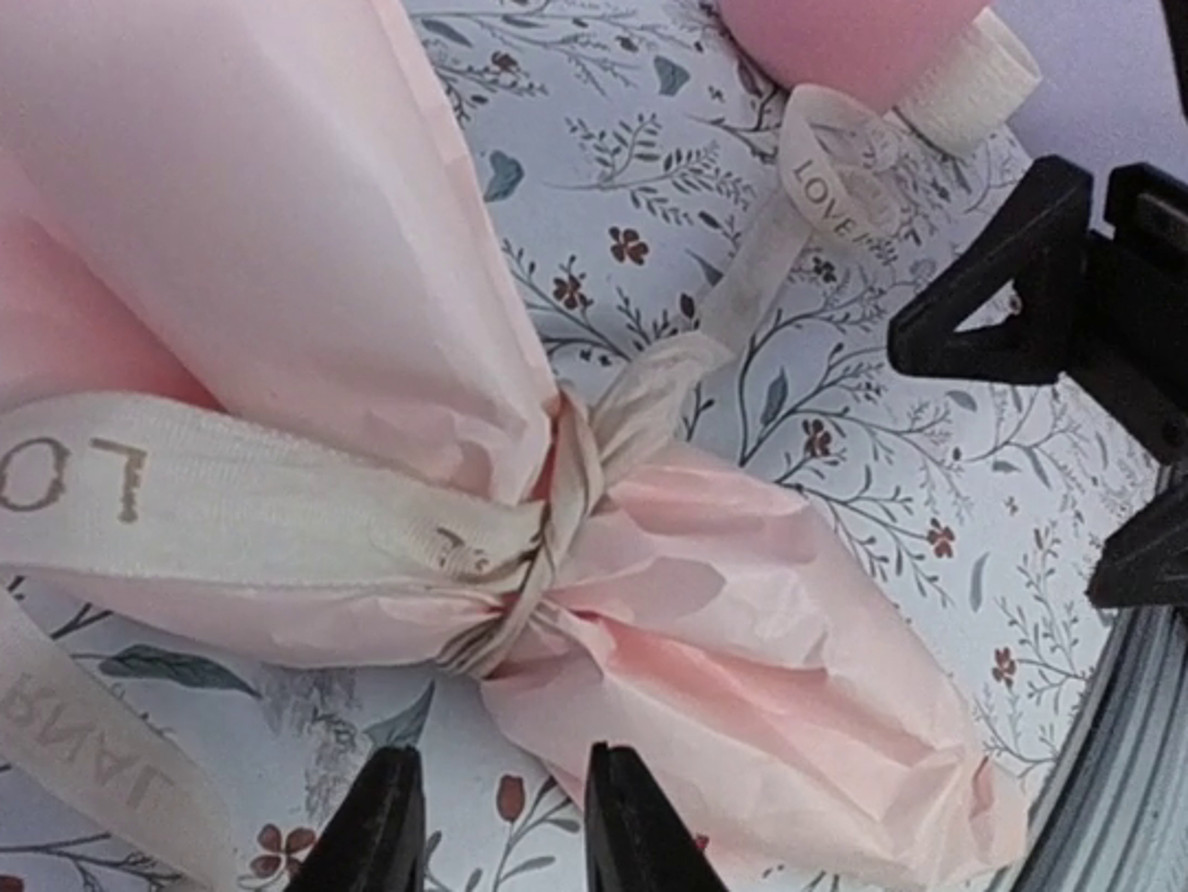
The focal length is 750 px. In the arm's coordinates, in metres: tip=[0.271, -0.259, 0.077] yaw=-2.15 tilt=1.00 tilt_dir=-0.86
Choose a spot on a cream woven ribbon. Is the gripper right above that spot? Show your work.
Cream woven ribbon: at (124, 486)
Where the gripper would land: (382, 772)
Error right in the picture ≈ -0.054 m
Error up in the picture ≈ 0.032 m
Picture right, in the arm's axes = (cos(yaw), sin(yaw)) = (cos(-2.15), sin(-2.15)) = (-0.547, -0.837)
Picture up, in the arm's axes = (-sin(yaw), cos(yaw)) = (0.837, -0.547)
Move = error right · picture right + error up · picture up = -0.054 · (-0.547, -0.837) + 0.032 · (0.837, -0.547) = (0.056, 0.028) m
New position = tip + move = (0.271, -0.259) + (0.056, 0.028) = (0.327, -0.231) m
Distance to move = √(0.056² + 0.028²) = 0.063 m
Lined up (within 0.02 m)? 0.063 ≥ 0.02, so no
